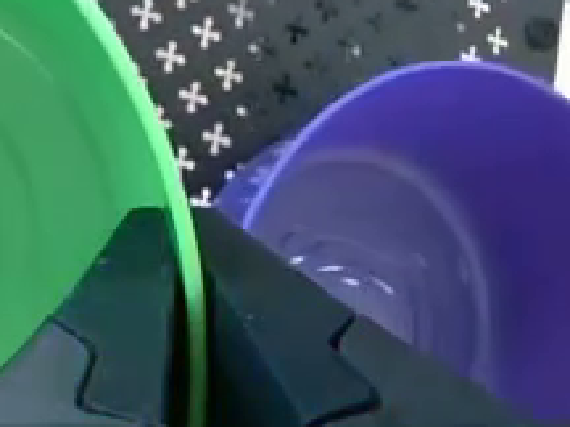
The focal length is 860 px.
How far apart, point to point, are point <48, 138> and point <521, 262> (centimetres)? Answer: 13.8
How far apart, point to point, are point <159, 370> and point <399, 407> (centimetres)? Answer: 1.8
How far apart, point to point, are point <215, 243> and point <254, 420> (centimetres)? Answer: 2.3
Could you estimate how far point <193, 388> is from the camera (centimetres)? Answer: 8.6
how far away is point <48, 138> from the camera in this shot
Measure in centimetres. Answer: 13.3
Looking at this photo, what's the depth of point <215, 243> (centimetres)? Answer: 9.5
